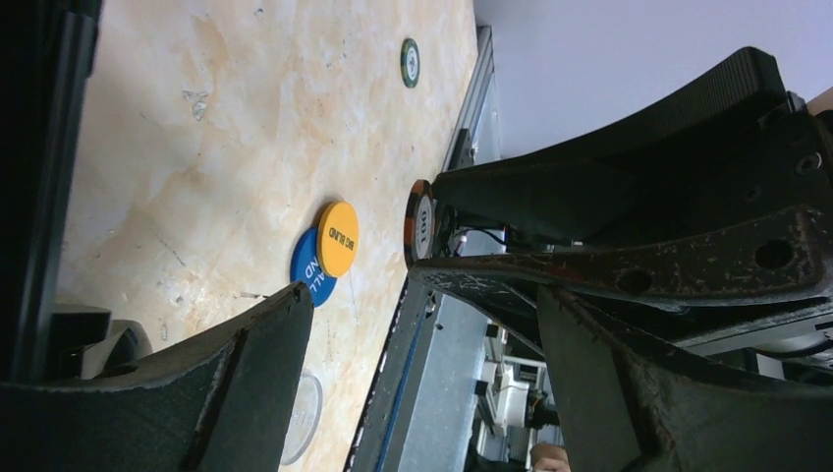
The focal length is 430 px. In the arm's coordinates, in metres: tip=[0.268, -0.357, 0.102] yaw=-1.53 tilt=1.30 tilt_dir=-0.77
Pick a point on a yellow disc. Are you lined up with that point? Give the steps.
Yellow disc: pixel (339, 220)
Spot straight below the gripper: (423, 291)
Offset right in the image ≈ 0.090 m (measured in the arm's xy plane; from this camera angle, the point appears left of the landing spot)
Offset up in the image ≈ 0.012 m
Image right, in the arm's axes = (cos(yaw), sin(yaw)) = (cos(-1.53), sin(-1.53)) = (0.041, -0.999)
Image up, in the arm's axes = (-sin(yaw), cos(yaw)) = (0.999, 0.041)
Move = offset right × image right + offset up × image up = 0.090 × (0.041, -0.999) + 0.012 × (0.999, 0.041) = (0.016, -0.089) m
Target = tip + move = (0.268, -0.357) + (0.016, -0.089) = (0.284, -0.446) m
Distance to move = √(0.016² + (-0.089)²) = 0.090 m
Lined up (within 0.02 m)? 0.090 ≥ 0.02, so no
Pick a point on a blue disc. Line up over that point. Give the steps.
Blue disc: pixel (305, 267)
Spot straight below the gripper: (423, 291)
Offset right in the image ≈ 0.058 m (measured in the arm's xy plane; from this camera angle, the point appears left of the landing spot)
Offset up in the image ≈ -0.011 m (measured in the arm's xy plane; from this camera angle, the point appears above the landing spot)
Image right, in the arm's axes = (cos(yaw), sin(yaw)) = (cos(-1.53), sin(-1.53)) = (0.041, -0.999)
Image up, in the arm's axes = (-sin(yaw), cos(yaw)) = (0.999, 0.041)
Move = offset right × image right + offset up × image up = 0.058 × (0.041, -0.999) + (-0.011) × (0.999, 0.041) = (-0.009, -0.058) m
Target = tip + move = (0.268, -0.357) + (-0.009, -0.058) = (0.259, -0.415) m
Distance to move = √((-0.009)² + (-0.058)²) = 0.059 m
Lined up already (within 0.02 m)? 0.059 ≥ 0.02, so no
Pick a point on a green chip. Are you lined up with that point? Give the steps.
Green chip: pixel (409, 56)
Spot straight below the gripper: (423, 291)
Offset right in the image ≈ 0.208 m (measured in the arm's xy plane; from this camera angle, the point appears left of the landing spot)
Offset up in the image ≈ 0.139 m
Image right, in the arm's axes = (cos(yaw), sin(yaw)) = (cos(-1.53), sin(-1.53)) = (0.041, -0.999)
Image up, in the arm's axes = (-sin(yaw), cos(yaw)) = (0.999, 0.041)
Move = offset right × image right + offset up × image up = 0.208 × (0.041, -0.999) + 0.139 × (0.999, 0.041) = (0.147, -0.202) m
Target = tip + move = (0.268, -0.357) + (0.147, -0.202) = (0.415, -0.559) m
Distance to move = √(0.147² + (-0.202)²) = 0.250 m
Lined up (within 0.02 m)? 0.250 ≥ 0.02, so no
